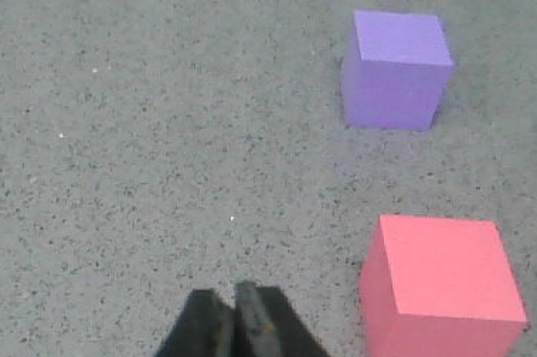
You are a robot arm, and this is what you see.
Does the purple cube at (396, 67) measure more than 0.05 m in width? Return a boolean.
=> true
Which lateral direction should the purple cube at (396, 67) be displaced in so that it is horizontally centred in the frame, the camera remaining stationary?
=> left
